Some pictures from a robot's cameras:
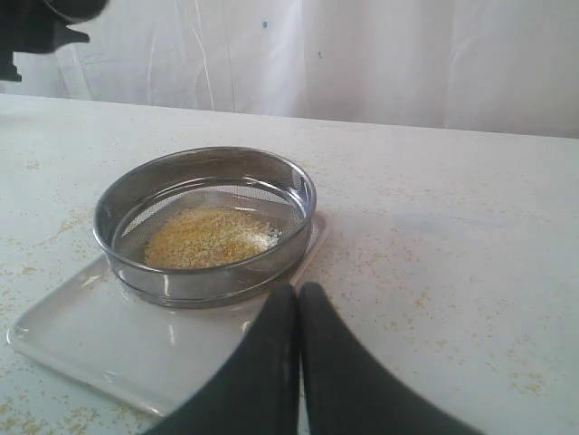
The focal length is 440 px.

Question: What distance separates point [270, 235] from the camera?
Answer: Around 0.444 meters

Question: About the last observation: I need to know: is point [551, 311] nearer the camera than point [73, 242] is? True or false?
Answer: True

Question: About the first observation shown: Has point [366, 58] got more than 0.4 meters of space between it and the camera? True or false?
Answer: True

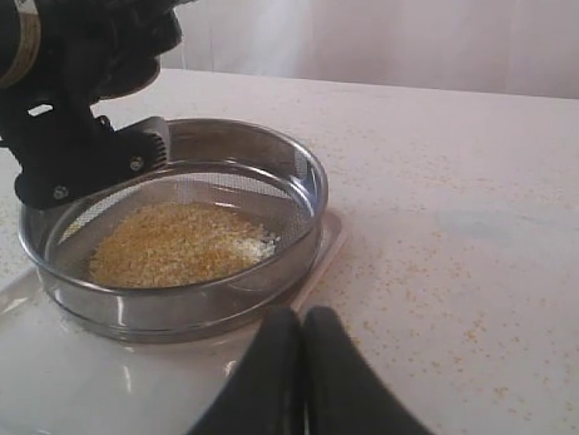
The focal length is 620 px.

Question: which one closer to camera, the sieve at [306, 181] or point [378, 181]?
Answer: The sieve at [306, 181]

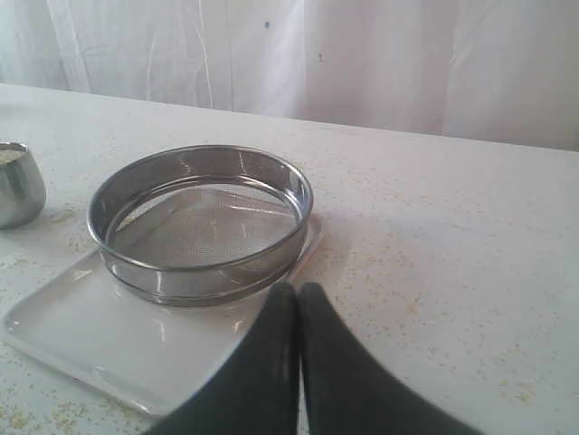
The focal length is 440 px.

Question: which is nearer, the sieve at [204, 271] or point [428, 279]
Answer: The sieve at [204, 271]

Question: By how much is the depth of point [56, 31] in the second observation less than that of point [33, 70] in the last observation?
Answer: 0.730 meters

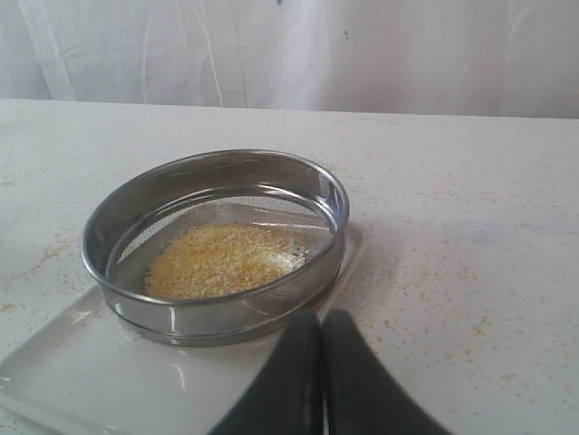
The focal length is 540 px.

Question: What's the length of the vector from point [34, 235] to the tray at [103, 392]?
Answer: Around 0.242 meters

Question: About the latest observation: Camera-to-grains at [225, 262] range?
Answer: Around 0.439 meters

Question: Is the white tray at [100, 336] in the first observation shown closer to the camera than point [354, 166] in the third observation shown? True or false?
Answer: True

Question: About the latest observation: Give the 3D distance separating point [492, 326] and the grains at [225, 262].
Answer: Around 0.207 meters

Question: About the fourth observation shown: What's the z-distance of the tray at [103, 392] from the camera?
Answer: Around 0.354 meters

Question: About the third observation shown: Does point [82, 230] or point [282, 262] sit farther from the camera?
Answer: Point [82, 230]

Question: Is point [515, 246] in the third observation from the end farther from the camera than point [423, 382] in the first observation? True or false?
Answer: True

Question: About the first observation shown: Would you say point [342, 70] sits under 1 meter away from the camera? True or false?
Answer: True

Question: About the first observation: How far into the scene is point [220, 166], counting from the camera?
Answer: Around 0.512 meters

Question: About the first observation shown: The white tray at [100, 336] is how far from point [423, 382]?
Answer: Around 0.243 meters

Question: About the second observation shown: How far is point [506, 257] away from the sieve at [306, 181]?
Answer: Around 0.151 meters

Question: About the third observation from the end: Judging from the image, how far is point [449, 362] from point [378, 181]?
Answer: Around 0.211 meters

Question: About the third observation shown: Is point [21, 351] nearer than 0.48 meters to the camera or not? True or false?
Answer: True

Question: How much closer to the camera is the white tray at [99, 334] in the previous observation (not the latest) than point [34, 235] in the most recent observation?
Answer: 0.190 meters

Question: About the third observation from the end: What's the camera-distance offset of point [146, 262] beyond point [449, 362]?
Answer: Around 0.072 meters

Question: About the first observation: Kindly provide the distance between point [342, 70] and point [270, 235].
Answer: Around 0.398 meters

